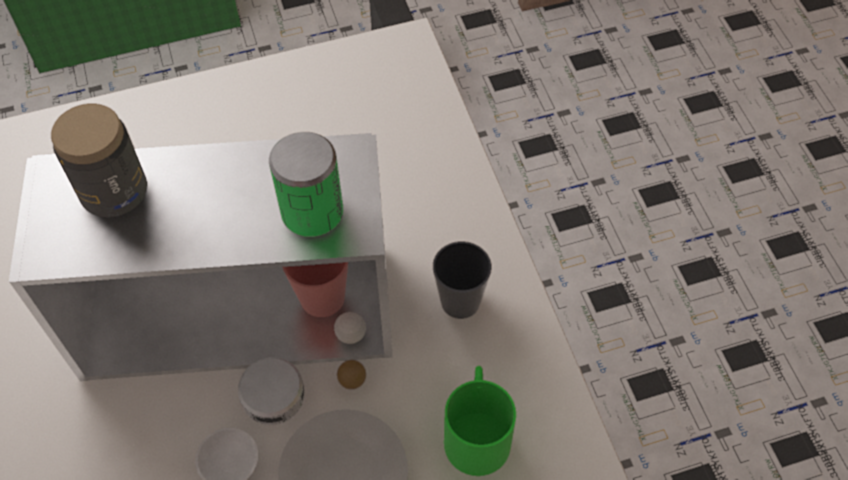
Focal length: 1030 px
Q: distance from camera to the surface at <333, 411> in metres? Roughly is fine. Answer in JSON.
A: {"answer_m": 1.4}
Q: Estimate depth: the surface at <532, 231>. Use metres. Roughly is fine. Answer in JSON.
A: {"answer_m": 2.6}
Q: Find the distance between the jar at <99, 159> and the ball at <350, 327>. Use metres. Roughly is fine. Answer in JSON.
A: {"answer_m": 0.4}
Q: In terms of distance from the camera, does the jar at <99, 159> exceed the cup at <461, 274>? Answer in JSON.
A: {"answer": false}
